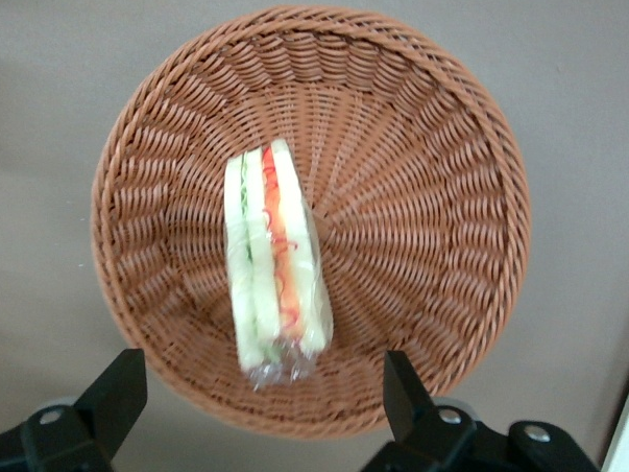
<question>Estimate how much forward motion is left before the fingertips come level with the basket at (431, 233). Use mm.</question>
<answer>Around 146 mm</answer>
<question>I need the approach-axis distance from the fingertips to the sandwich. Use mm.</question>
<answer>Around 65 mm</answer>
<question>State whether the basket appears left or right of the gripper.</question>
<answer>Right</answer>
<question>need to line up on the sandwich, how much each way
Use mm.</question>
<answer>Right: 0 mm; up: 19 mm</answer>
<question>Teleop check: in the wrist view, should I jog up or down to line up with the basket, and how far (mm)?</question>
<answer>Up: 24 mm</answer>
